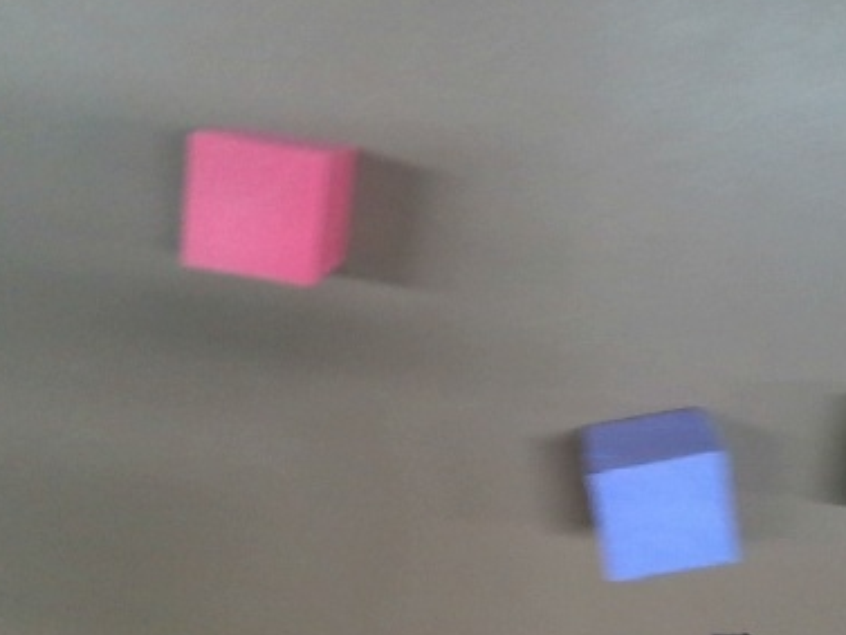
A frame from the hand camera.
To keep the light blue block at (656,470) from colliding with the pale pink block at (268,196), which sideways direction in the image should it not be moved, right or left? left
A tray lid slides in from the camera's right side. Which is hidden first: the light blue block at (656,470) or the pale pink block at (268,196)? the light blue block
